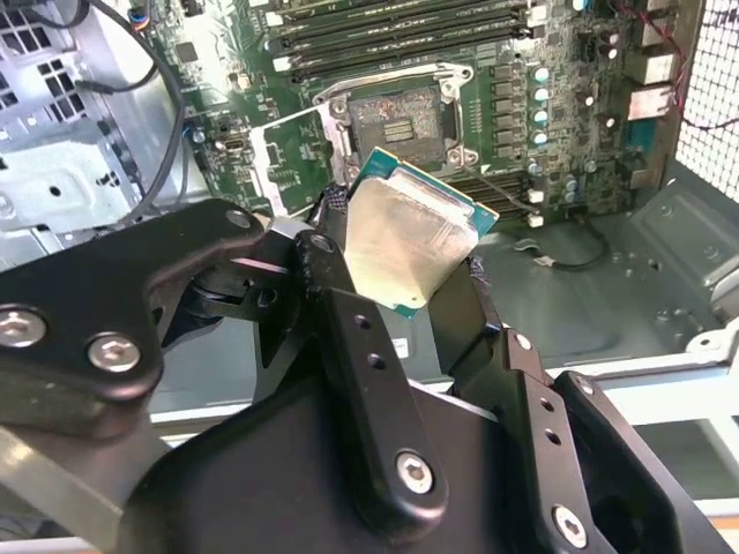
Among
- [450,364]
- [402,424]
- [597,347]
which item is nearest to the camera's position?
[402,424]

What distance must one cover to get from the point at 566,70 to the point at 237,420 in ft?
0.98

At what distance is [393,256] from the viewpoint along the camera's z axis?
147 mm

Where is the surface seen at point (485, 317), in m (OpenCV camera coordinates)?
(0.032, 0.012, 0.125)

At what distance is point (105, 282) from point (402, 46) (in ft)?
0.84

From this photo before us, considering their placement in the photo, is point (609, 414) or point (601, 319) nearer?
point (609, 414)

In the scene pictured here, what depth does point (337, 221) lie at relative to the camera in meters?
0.13

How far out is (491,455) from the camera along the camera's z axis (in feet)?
0.27

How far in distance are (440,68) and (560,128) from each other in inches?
3.59

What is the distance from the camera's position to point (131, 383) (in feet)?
0.19

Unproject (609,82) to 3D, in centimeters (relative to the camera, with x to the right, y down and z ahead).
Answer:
(15.2, -12.1, 28.4)

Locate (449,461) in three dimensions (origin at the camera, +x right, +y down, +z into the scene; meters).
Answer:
(0.014, 0.031, 0.075)

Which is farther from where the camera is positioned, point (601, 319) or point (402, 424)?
point (601, 319)

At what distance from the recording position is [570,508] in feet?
0.23

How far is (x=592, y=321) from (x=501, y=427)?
201mm

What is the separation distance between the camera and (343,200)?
138 mm

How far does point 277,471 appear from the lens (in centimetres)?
6.0

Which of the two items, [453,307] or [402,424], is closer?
[402,424]

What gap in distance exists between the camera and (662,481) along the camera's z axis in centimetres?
8.8

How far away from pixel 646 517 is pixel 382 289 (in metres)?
0.10

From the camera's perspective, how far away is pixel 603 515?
92 millimetres

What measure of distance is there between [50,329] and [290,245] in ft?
0.21

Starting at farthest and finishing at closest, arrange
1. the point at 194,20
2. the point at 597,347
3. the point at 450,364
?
the point at 194,20, the point at 597,347, the point at 450,364
